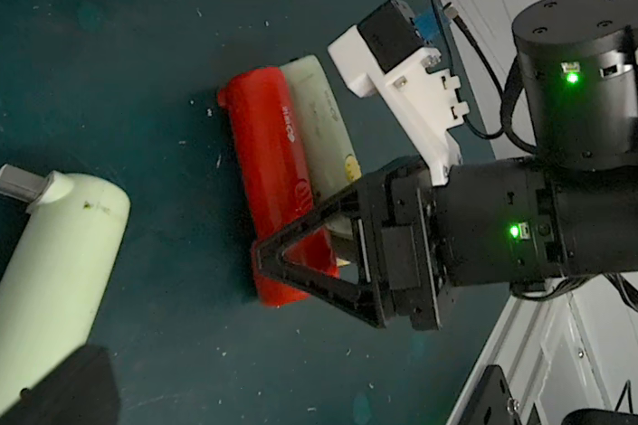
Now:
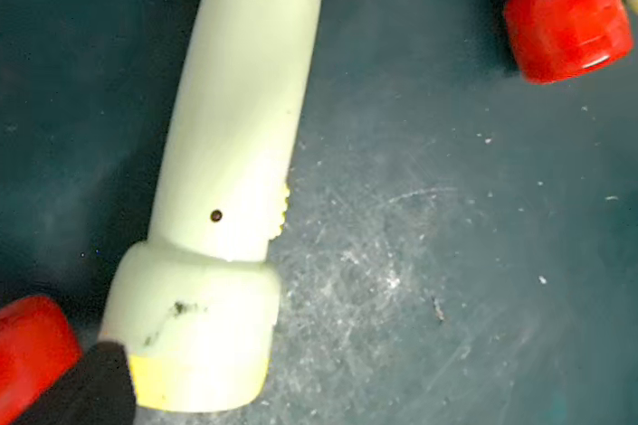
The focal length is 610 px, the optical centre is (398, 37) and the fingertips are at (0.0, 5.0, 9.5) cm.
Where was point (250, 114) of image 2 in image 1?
[61, 312]
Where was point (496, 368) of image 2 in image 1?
out of view
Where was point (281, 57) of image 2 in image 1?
[92, 269]
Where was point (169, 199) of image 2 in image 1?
out of view
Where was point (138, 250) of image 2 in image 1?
out of view
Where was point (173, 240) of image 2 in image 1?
out of view
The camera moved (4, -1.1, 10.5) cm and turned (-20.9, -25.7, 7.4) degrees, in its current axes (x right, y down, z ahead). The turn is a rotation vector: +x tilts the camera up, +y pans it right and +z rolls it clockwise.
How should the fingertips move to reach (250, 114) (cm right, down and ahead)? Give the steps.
Match in image 1: (61, 312)
Lens distortion: small
Corrected for the turn = (61, 312) rotated by (20.9, 25.7, -7.4) degrees = (396, 72)
Disparity in x = 396 - 250 = 146 px
Pixels from centre = 396 - 398 = -2 px
Depth = (focal length * move right - pixels from centre * move ahead) / disparity = (610 * 4 - (-2) * 10.5) / 146 = (2440 - (-21)) / 146 = 2461 / 146 = 16.9 cm
Right of the camera = (x - centre x) * depth / focal length = (250 - 398) * 16.9 / 610 = -4.1 cm
Down from the camera = (y - centre y) * depth / focal length = (114 - 37) * 16.9 / 610 = 2.1 cm
Offset = (right, down, depth) - fingertips = (-4.1, 2.1, 16.9) - (0.0, 5.0, 9.5) = (-4.1, -2.9, 7.4) cm
If I closed now, would that point be between the fingertips? no
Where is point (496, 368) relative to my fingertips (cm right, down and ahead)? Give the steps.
Match in image 1: out of view, so can't triangulate
Depth by eye: about 24.3 cm
Right of the camera: about 3.9 cm
Down from the camera: about 12.4 cm
Offset = (right, down, depth) - fingertips = (3.9, 12.4, 24.3) - (0.0, 5.0, 9.5) = (3.9, 7.4, 14.8) cm
If I closed now, would that point be between the fingertips? no
